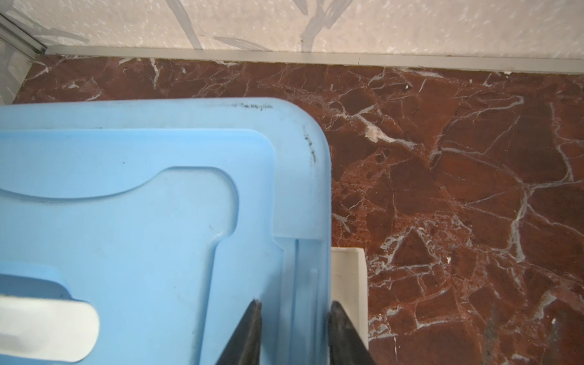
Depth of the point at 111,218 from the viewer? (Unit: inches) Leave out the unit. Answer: 5.1
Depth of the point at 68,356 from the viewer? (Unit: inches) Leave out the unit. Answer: 4.8
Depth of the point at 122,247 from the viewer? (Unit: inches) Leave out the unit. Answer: 4.9
